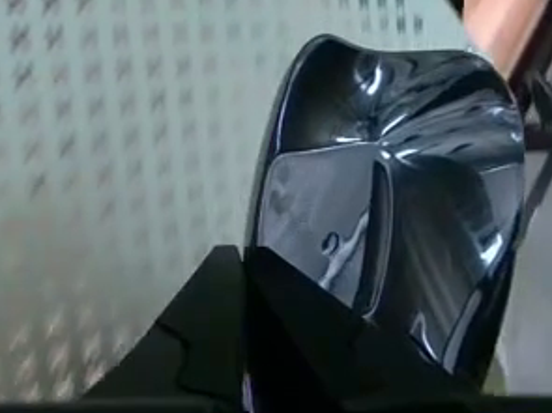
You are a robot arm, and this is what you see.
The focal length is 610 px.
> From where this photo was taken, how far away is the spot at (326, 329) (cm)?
Approximately 7.5 centimetres.
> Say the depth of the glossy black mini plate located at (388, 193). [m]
That's 0.131 metres.
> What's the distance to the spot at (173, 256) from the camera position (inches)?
Maybe 8.5 inches.
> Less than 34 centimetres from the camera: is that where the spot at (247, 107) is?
Yes.
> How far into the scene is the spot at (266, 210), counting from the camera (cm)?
Somewhere near 11.5 centimetres.
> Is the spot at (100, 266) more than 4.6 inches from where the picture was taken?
Yes.
